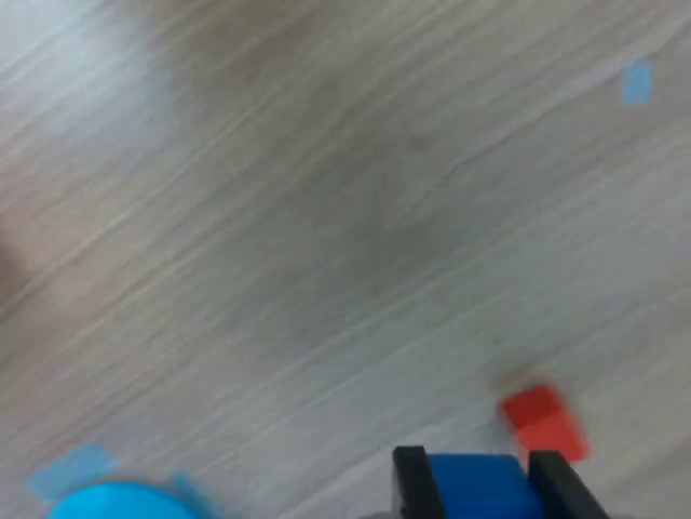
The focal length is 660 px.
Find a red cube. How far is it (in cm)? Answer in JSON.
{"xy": [543, 424], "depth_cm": 27.7}
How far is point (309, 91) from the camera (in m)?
0.261
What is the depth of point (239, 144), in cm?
26.8
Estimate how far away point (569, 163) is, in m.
0.270
